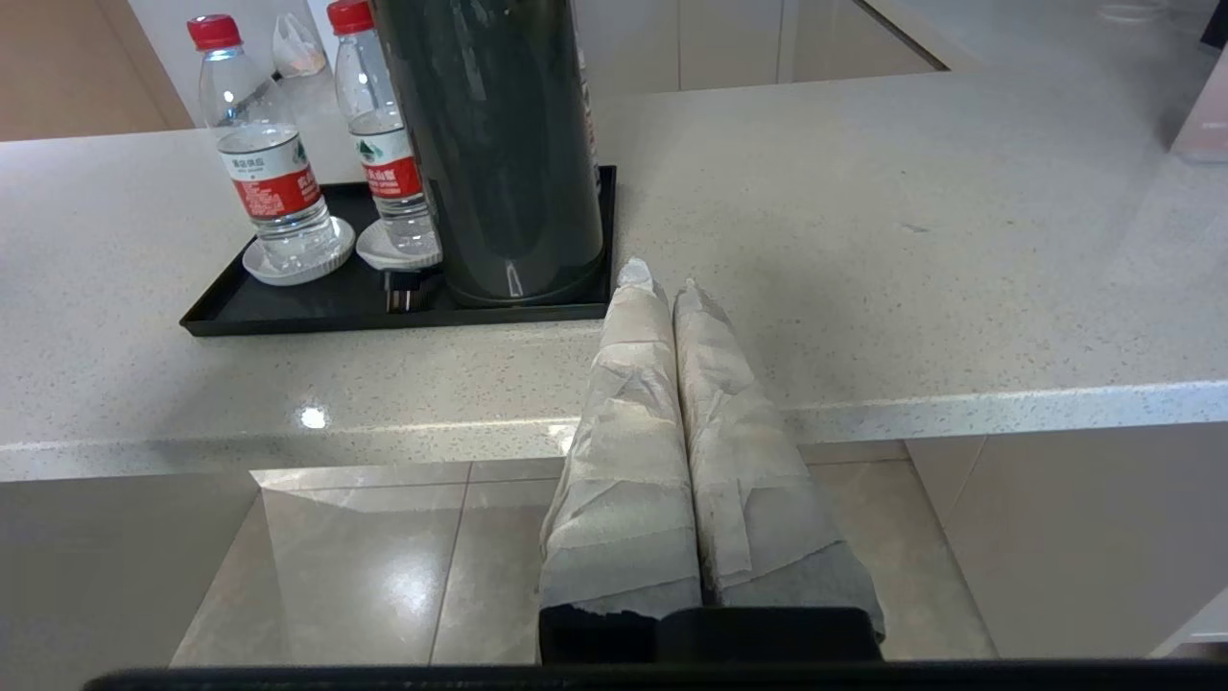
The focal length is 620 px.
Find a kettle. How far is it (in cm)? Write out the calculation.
Position in the image: (498, 143)
Opposite edges: (420, 168), (592, 125)
Size in pixels = √((592 - 420)² + (168 - 125)²) = 177 px
Physical size ≈ 12.2 cm
Depth = focal length · physical size / size in pixels = 620 · 12.2 / 177 = 42.7 cm
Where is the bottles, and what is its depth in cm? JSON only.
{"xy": [259, 161], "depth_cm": 48.9}
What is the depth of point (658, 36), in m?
1.92
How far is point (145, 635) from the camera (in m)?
1.12
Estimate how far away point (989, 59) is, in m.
0.81
